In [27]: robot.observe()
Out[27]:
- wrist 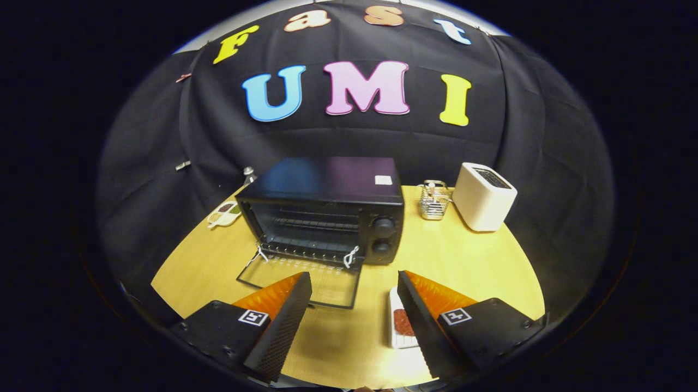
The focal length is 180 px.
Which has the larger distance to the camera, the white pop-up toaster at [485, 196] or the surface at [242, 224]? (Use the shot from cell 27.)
The surface at [242, 224] is further.
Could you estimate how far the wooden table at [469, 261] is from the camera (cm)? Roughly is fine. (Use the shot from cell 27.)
Around 35 cm.
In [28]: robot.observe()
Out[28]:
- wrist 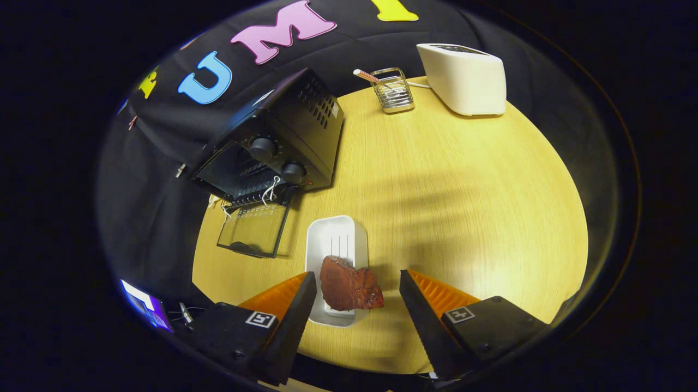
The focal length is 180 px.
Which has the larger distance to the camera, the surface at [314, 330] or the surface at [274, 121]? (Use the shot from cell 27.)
Looks like the surface at [274, 121].
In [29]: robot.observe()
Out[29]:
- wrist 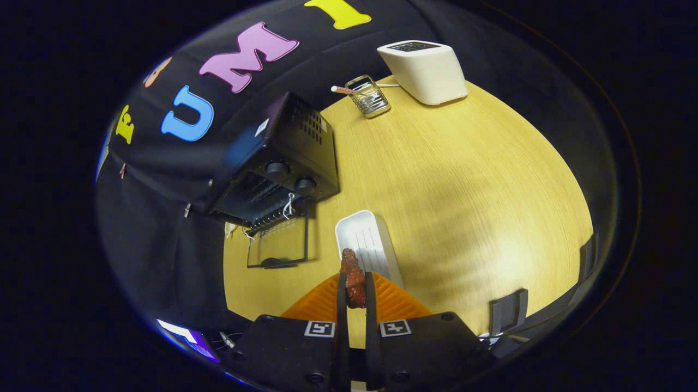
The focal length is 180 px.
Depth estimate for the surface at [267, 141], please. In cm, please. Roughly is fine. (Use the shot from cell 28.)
The camera is 20 cm from the surface at [267, 141].
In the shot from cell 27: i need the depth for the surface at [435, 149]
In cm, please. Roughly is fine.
Its depth is about 74 cm.
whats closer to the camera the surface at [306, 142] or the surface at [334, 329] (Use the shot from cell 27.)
The surface at [334, 329] is nearer the lens.
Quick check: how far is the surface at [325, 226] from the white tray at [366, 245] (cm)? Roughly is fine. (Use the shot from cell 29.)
Best guess: 12 cm.
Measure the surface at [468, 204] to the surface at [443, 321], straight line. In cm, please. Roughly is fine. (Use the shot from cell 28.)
About 19 cm apart.
